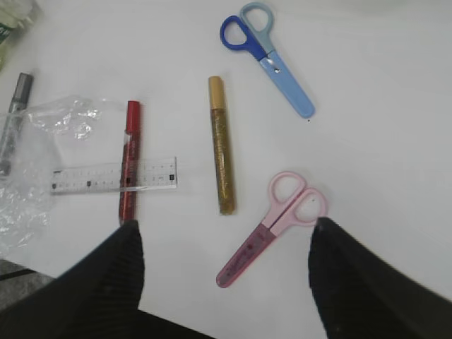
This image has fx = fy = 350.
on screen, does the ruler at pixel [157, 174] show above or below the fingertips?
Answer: Above
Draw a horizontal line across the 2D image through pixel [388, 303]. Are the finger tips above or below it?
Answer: Above
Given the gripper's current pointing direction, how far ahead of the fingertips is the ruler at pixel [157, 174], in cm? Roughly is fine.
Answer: 19 cm
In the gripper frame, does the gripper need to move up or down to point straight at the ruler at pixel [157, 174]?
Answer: Down
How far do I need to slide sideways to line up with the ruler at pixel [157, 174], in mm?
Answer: Left: 58 mm
